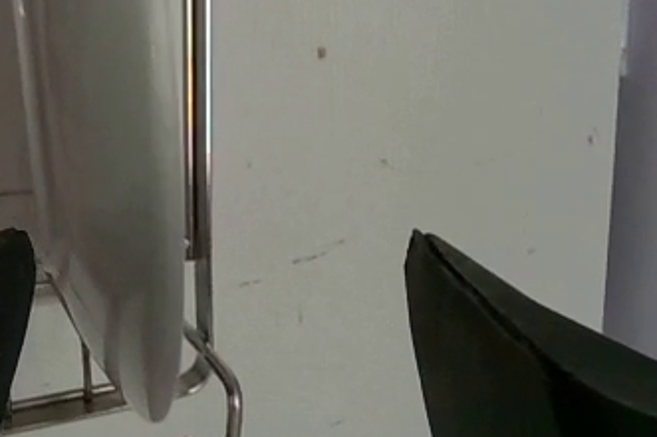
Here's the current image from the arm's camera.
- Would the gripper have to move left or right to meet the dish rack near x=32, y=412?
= left
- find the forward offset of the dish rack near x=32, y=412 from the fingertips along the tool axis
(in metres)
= 0.006
